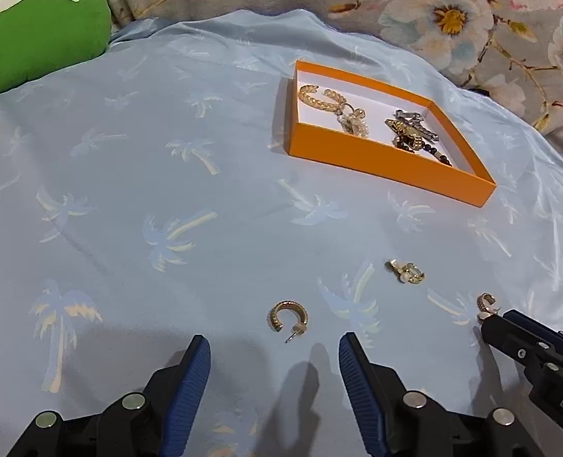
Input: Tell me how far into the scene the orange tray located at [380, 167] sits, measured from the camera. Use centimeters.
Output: around 25.7 centimeters
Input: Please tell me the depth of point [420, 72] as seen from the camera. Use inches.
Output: around 17.8 inches
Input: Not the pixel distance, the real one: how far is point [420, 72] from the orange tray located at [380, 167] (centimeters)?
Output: around 32.9 centimeters
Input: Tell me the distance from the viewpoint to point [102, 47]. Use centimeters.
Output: around 40.9 centimeters
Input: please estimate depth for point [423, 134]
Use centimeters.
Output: around 35.9 centimeters
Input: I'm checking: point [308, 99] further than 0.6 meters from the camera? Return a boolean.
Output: false
